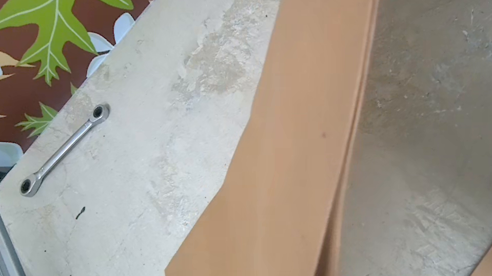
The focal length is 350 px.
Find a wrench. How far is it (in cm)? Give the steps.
Location: (30, 186)
Endpoints: (22, 194), (108, 107)
Size in the image = √((108 - 22)² + (194 - 107)²) = 122 px
True size ≈ 14.5 cm
Depth = focal length × true size / size in the image = 350 × 14.5 / 122 = 41.6 cm
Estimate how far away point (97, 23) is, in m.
0.476
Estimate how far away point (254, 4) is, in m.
0.391
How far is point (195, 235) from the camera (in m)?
0.319
